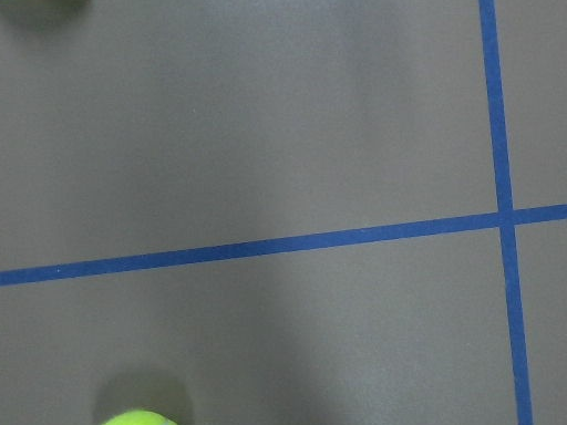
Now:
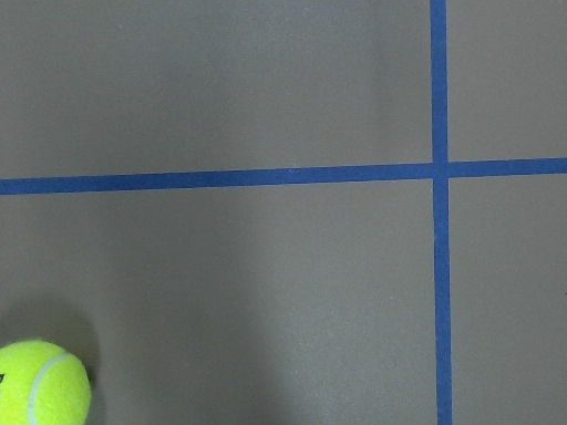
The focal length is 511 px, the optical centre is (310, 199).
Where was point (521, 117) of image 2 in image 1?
out of view
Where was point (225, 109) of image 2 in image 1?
[296, 176]
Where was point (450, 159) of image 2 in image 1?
[515, 207]
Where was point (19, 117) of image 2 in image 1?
[105, 199]
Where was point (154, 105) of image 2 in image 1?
[230, 178]
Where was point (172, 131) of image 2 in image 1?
[248, 201]
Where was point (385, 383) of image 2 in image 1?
out of view
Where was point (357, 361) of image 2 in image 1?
[439, 407]
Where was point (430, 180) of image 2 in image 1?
[497, 229]
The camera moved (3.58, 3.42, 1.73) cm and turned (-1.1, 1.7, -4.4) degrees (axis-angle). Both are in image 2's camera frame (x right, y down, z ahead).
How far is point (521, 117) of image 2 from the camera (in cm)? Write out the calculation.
Same point in image 1: out of view, so can't triangulate
Depth ≈ 32.7 cm
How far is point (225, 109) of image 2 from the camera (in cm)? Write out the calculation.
Same point in image 1: (296, 176)
Lens distortion: small
Corrected for the turn = (296, 176) rotated by (1.1, -1.7, 4.4) degrees = (283, 165)
Parallax in x = 283 - 225 = 58 px
Pixels from centre = 283 - 310 = -27 px
Depth = (focal length × move right - pixels from centre × move ahead) / parallax = (511 × 3.58 - (-27) × 1.73) / 58 = (1829.38 - (-46.71)) / 58 = 1876.09 / 58 = 32.3 cm
